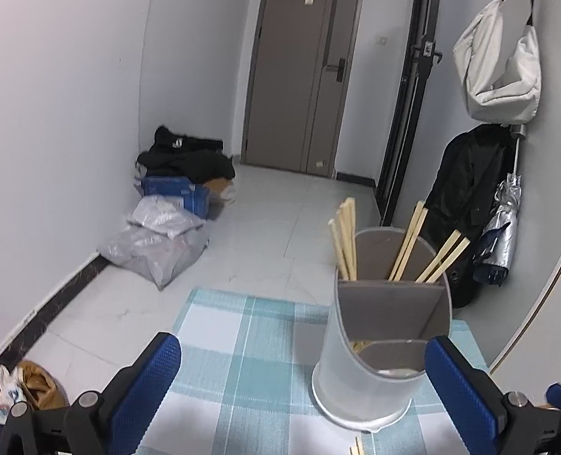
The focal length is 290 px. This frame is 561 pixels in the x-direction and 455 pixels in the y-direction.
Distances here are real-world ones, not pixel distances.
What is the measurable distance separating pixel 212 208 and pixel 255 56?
1521 mm

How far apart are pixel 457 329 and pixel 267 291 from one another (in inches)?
31.71

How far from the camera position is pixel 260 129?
2584mm

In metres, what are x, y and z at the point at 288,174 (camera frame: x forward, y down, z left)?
(2.595, -0.474, -0.065)

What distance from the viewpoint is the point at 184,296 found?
102.0cm

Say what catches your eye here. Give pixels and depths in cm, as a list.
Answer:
- grey entry door (305, 72): 227.6 cm
- bag (501, 72): 41.6 cm
- tiled floor (272, 227): 160.6 cm

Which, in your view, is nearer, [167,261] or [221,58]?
[167,261]

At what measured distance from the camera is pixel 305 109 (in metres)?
2.423

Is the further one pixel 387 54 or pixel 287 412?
pixel 387 54

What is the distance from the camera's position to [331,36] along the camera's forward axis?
208.1 cm

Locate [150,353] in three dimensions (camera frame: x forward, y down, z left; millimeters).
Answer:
(84, 41, 44)

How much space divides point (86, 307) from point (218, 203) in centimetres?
110.0

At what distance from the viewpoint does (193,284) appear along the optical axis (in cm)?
109.1

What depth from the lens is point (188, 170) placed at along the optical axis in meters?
1.224

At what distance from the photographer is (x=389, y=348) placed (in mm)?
217

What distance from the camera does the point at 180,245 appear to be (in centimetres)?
113.4

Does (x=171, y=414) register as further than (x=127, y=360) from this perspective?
No

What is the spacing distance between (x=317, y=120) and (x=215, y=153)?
51.45 inches
